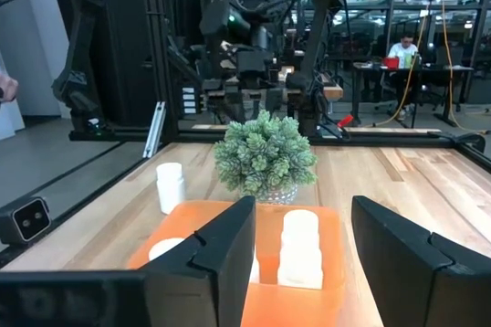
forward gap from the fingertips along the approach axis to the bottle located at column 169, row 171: 12 in
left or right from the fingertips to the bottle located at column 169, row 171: Left
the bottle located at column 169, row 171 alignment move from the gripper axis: 7 in left, 4 in down
